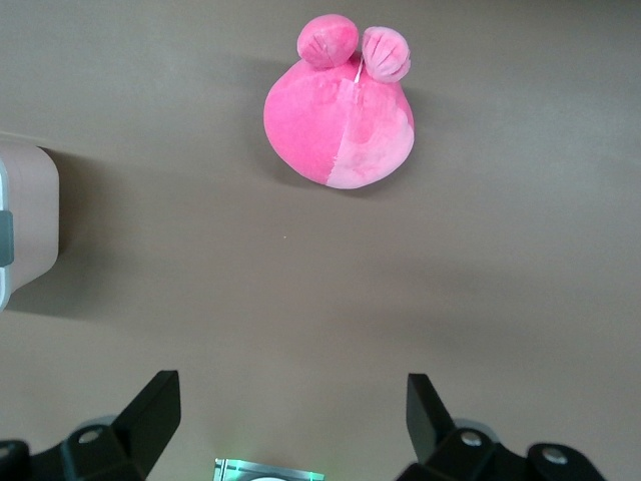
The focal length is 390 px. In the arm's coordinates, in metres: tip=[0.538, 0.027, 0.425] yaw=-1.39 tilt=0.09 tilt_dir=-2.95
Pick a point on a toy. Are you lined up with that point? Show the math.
Toy: at (341, 121)
Spot straight below the gripper: (312, 224)
Error right in the image ≈ 0.035 m
Error up in the image ≈ 0.134 m
Image right, in the arm's axes = (cos(yaw), sin(yaw)) = (cos(-1.39), sin(-1.39)) = (0.180, -0.984)
Image up, in the arm's axes = (-sin(yaw), cos(yaw)) = (0.984, 0.180)
Move = error right × image right + error up × image up = 0.035 × (0.180, -0.984) + 0.134 × (0.984, 0.180) = (0.138, -0.010) m
New position = tip + move = (0.538, 0.027) + (0.138, -0.010) = (0.676, 0.017) m
Length of the move = √(0.138² + (-0.010)²) = 0.138 m
Lined up (within 0.02 m)? 0.138 ≥ 0.02, so no
